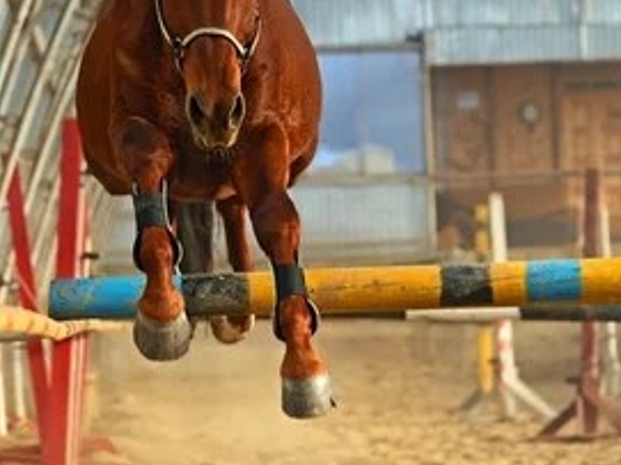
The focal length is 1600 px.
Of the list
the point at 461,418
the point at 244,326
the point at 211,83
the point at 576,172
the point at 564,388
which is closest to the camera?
the point at 211,83

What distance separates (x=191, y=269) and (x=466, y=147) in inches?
1028

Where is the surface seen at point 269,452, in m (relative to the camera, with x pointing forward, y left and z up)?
(13.75, 0.35, -1.87)

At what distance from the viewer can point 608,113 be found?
1239 inches

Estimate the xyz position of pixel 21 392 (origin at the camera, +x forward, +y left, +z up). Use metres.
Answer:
(17.37, 3.09, -1.72)

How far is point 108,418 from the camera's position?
16708 mm

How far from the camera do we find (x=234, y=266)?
5.51 meters

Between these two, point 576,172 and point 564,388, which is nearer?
point 564,388

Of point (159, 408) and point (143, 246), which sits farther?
point (159, 408)

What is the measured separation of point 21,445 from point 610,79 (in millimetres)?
20446

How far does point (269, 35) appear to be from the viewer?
14.7 ft

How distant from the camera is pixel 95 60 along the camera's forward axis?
16.2ft

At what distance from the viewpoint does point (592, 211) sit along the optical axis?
14.1 metres

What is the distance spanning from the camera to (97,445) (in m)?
12.8

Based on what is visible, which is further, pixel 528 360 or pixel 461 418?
pixel 528 360

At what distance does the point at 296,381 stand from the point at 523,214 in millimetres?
27387

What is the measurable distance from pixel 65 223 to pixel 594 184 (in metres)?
5.74

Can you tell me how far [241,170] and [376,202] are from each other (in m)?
26.3

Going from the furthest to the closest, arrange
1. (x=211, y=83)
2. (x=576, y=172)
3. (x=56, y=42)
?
(x=576, y=172) → (x=56, y=42) → (x=211, y=83)

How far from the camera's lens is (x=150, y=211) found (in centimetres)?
420

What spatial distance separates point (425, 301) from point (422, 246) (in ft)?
85.9

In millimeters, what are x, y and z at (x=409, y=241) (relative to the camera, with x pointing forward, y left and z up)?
(30544, -1881, -174)

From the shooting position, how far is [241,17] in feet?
13.6
